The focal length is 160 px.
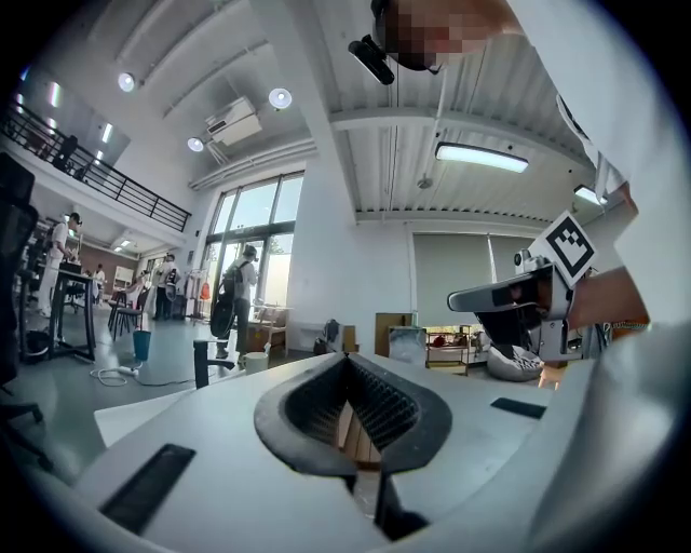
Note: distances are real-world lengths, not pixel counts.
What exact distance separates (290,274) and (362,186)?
2.314m

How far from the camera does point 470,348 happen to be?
2.517 meters

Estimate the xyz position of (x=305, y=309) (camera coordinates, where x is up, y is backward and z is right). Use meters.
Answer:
(-0.739, -3.257, -0.809)

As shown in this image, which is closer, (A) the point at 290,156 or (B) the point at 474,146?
(B) the point at 474,146

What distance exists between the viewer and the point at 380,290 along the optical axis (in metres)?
3.146

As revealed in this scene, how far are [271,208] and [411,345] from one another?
16.236 feet

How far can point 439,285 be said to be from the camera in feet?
10.046

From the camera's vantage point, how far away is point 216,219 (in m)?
5.056

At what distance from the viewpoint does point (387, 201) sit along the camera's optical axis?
3032mm

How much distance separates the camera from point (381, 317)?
2991mm

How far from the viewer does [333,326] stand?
2.784 m

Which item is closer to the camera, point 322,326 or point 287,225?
point 322,326

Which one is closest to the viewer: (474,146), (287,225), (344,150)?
(474,146)

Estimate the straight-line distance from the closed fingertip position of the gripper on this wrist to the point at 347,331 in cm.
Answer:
307.4

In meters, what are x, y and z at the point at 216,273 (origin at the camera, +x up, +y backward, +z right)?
(-0.010, -4.358, -4.004)

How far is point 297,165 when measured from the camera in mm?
4493

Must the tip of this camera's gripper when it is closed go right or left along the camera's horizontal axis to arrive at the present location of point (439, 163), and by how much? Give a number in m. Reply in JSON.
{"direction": "right", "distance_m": 1.411}

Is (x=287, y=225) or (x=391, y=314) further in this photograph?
(x=287, y=225)

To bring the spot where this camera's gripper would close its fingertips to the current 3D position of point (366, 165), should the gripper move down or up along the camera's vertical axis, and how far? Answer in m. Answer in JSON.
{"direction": "up", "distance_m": 1.690}

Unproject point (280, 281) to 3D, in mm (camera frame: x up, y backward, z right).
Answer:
(-196, -3913, -1601)

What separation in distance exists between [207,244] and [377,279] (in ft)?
19.364

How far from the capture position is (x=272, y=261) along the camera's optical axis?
4120 mm

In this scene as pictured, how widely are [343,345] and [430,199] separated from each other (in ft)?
10.714

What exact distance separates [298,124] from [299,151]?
38.09 inches

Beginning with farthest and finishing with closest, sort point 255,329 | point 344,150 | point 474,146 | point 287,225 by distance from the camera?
point 287,225 → point 255,329 → point 344,150 → point 474,146

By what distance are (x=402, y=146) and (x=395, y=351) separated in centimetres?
294.7

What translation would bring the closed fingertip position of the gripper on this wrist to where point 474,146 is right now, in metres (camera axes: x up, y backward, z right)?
(1.458, -1.125, 1.426)
